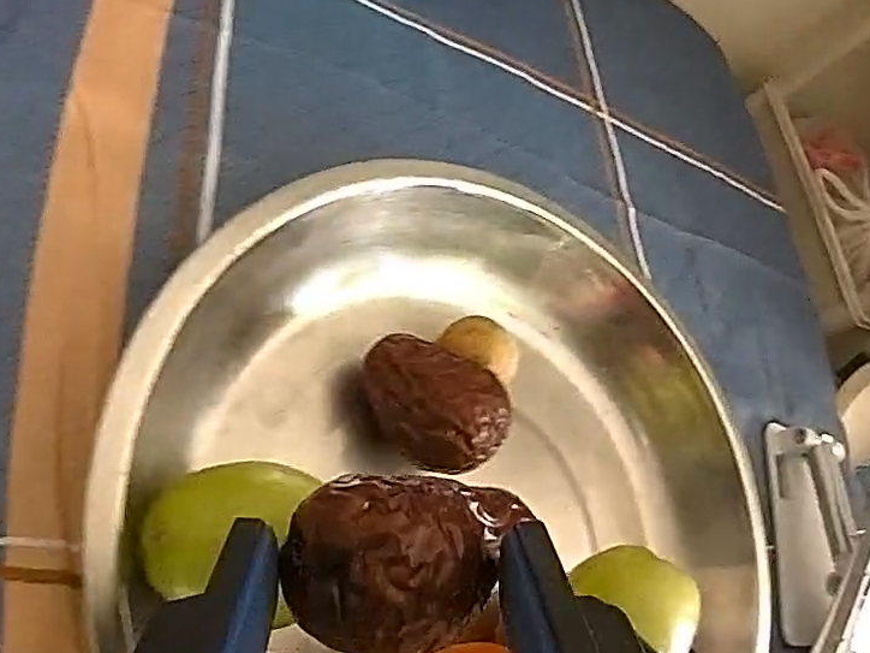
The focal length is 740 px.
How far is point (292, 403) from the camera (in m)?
0.197
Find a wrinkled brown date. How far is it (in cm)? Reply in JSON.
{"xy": [438, 407], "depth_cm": 19.3}
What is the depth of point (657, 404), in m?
0.255
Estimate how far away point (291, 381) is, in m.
0.198
